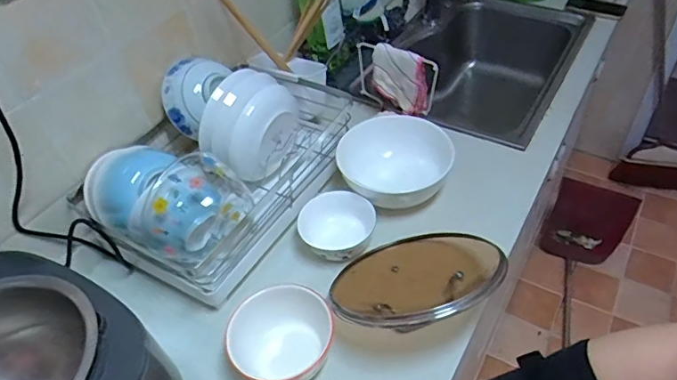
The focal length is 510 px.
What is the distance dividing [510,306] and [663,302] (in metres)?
0.45

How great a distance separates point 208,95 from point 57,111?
8.59 inches

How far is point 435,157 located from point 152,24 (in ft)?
1.64

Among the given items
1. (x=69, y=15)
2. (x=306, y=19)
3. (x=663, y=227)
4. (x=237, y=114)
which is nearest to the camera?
(x=69, y=15)

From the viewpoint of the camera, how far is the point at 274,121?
83.3cm

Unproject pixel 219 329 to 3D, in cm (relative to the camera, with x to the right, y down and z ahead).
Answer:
(-17.0, 20.1, 73.3)

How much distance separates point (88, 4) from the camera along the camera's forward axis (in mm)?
721

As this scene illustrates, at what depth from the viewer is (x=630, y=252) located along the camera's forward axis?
156.1 centimetres

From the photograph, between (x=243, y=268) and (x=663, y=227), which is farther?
(x=663, y=227)

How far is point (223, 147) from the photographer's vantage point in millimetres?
828

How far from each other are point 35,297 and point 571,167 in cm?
171.0

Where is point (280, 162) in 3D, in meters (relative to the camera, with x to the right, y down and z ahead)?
(-0.094, -0.045, 0.837)

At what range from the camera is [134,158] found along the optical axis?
774 mm

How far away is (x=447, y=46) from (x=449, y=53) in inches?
1.06

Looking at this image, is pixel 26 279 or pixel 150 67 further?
pixel 150 67

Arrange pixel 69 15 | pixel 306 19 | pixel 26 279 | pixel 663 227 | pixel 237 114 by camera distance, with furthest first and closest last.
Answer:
pixel 663 227, pixel 306 19, pixel 237 114, pixel 69 15, pixel 26 279

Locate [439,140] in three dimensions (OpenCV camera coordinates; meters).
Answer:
(0.173, -0.085, 0.857)

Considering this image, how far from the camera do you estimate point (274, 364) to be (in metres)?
0.68

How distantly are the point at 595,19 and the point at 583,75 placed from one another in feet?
0.61

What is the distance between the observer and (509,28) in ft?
4.23

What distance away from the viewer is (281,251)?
783mm

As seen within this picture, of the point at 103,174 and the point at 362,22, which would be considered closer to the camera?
the point at 103,174

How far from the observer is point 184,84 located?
85.1 centimetres
